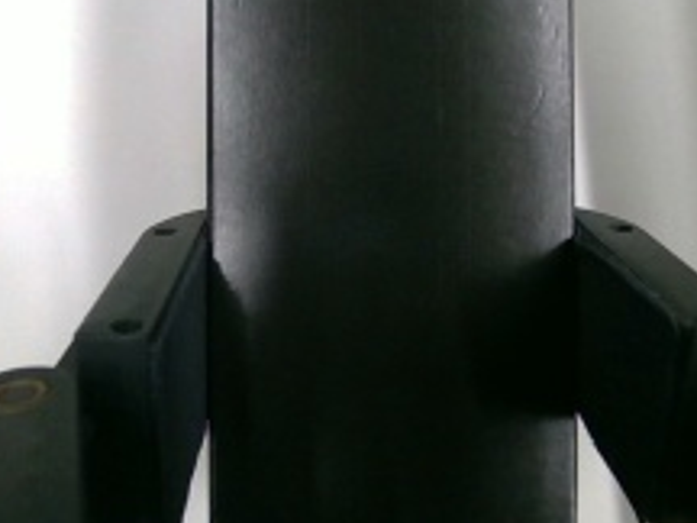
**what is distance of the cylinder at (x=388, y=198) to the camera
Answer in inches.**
3.4 in

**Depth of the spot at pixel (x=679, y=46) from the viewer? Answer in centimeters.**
16.5 cm

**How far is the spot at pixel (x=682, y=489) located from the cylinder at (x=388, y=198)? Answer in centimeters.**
4.4 cm

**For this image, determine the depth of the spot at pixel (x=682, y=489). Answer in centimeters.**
7.3 cm

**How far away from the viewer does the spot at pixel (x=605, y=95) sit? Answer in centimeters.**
16.8 cm

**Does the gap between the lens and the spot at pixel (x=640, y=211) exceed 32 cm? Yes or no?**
no

